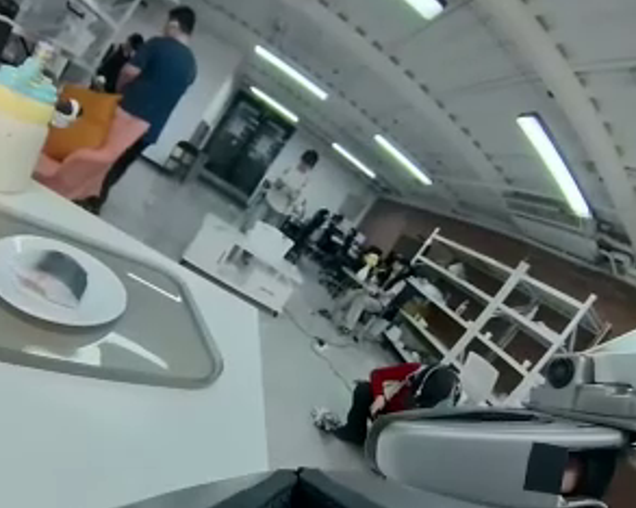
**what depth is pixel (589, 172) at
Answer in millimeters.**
It's 2628 mm away.

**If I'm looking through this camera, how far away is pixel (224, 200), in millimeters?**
5084 mm or so.

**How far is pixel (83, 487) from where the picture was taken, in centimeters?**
14.4 cm.

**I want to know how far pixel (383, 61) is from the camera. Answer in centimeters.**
Approximately 357.7 cm.

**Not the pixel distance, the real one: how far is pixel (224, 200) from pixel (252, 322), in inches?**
They're about 190.4 in apart.

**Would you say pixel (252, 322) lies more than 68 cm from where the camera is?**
No.

